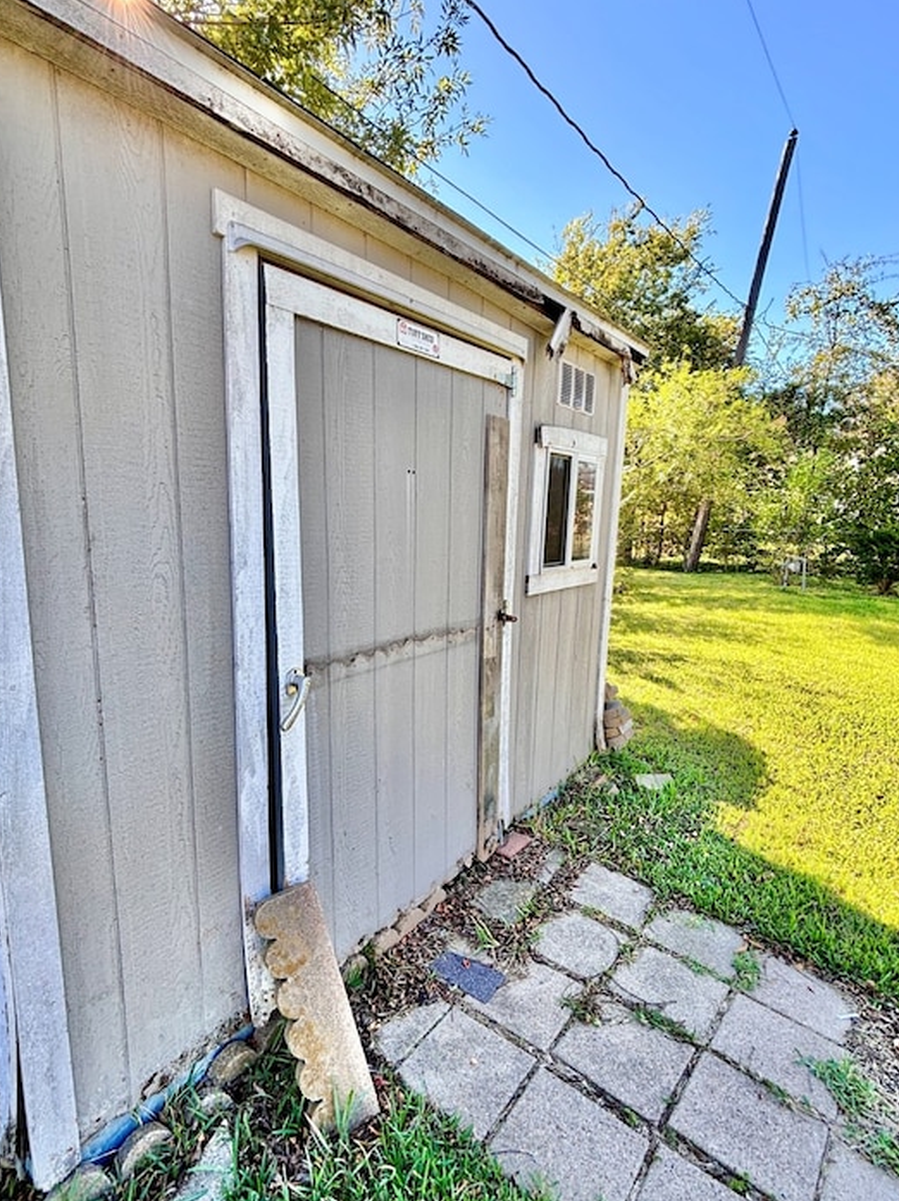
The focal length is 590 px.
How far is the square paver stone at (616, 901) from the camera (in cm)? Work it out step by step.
Edges: (574, 884), (646, 919)
Physical size ≈ 33.9 cm
Size in pixels = √((646 - 574)² + (919 - 884)²) = 80 px
Depth = focal length · physical size / size in pixels = 590 · 33.9 / 80 = 250.0 cm
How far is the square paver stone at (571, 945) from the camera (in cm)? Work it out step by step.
Edges: (541, 927), (614, 963)
Physical size ≈ 30.2 cm
Size in pixels = √((614 - 541)² + (963 - 927)²) = 81 px
Depth = focal length · physical size / size in pixels = 590 · 30.2 / 81 = 220.0 cm
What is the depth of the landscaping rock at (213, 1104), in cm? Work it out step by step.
Edges: (187, 1119), (231, 1096)
Physical size ≈ 12.4 cm
Size in pixels = √((231 - 187)² + (1119 - 1096)²) = 50 px
Depth = focal length · physical size / size in pixels = 590 · 12.4 / 50 = 146.3 cm
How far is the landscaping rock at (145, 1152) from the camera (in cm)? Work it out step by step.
Edges: (116, 1174), (170, 1130)
Physical size ≈ 16.0 cm
Size in pixels = √((170 - 116)² + (1174 - 1130)²) = 70 px
Depth = focal length · physical size / size in pixels = 590 · 16.0 / 70 = 134.9 cm
